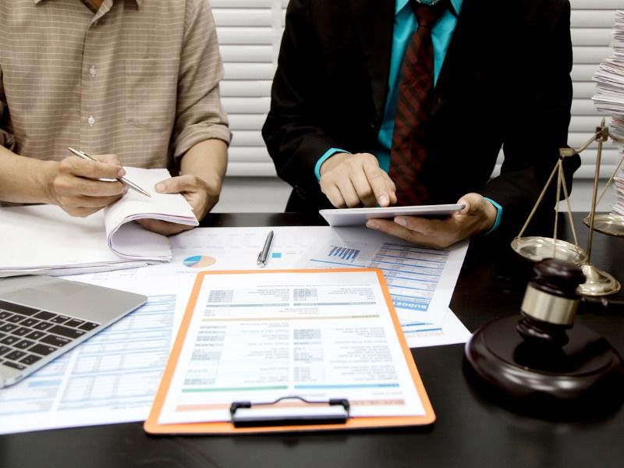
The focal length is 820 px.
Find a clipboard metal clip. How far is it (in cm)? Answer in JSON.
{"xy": [290, 412], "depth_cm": 70.5}
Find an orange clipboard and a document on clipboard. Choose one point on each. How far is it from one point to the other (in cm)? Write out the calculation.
Orange clipboard: pixel (307, 427), depth ≈ 70.3 cm
Document on clipboard: pixel (289, 357), depth ≈ 77.3 cm
Gap across the image ≈ 5.3 cm
Depth gap = 77.3 - 70.3 = 7.0 cm
Distance = sqrt(gap across the image^2 + depth gap^2) = sqrt(5.3^2 + 7.0^2) = 8.8 cm
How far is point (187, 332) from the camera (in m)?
0.817
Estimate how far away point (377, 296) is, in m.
0.891
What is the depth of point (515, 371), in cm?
72.6
